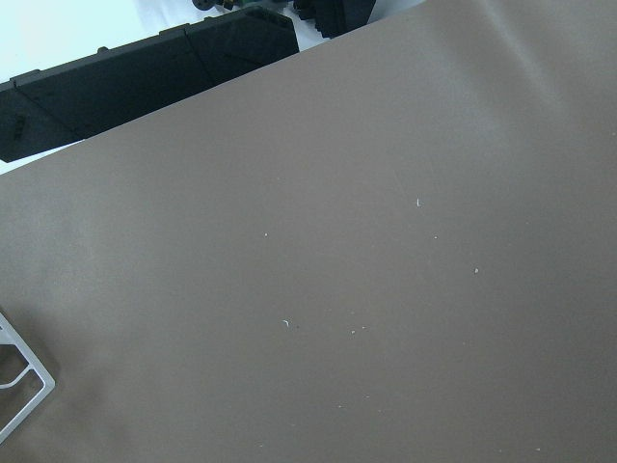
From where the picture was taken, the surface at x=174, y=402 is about 40.3 cm away.
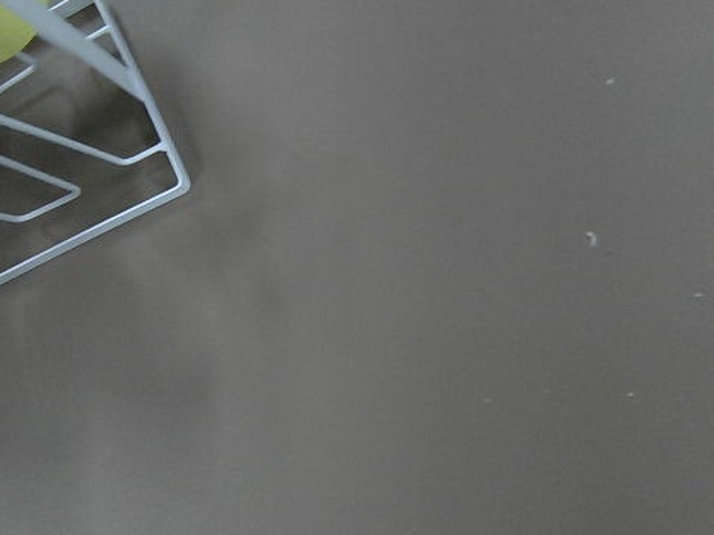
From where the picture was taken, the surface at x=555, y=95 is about 37.8 cm away.
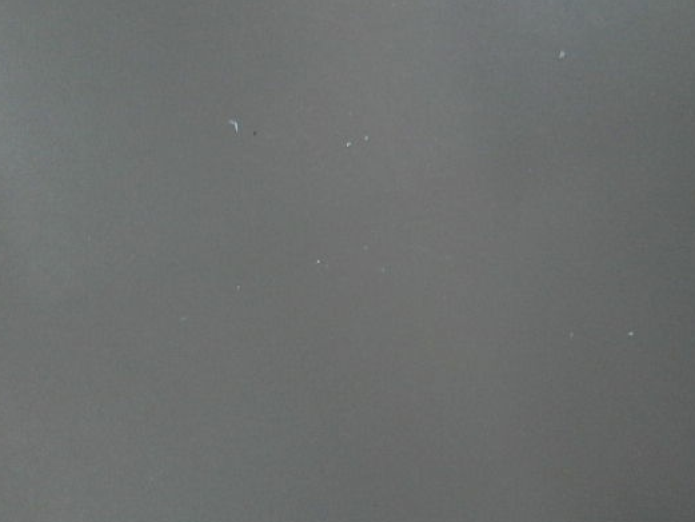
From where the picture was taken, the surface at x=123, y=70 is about 32.0 cm away.
